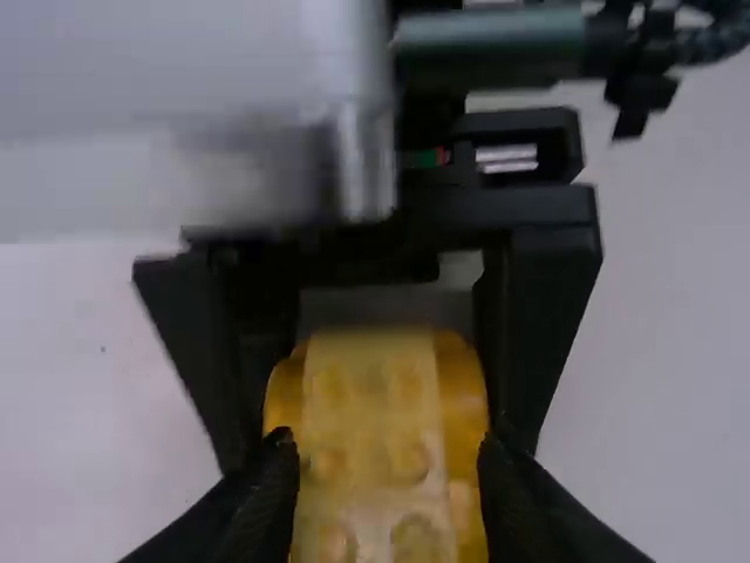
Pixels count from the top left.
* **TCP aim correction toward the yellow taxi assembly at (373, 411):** Left by 0.3 centimeters / up by 0.1 centimeters
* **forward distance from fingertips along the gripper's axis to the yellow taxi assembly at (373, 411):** 1.1 centimeters
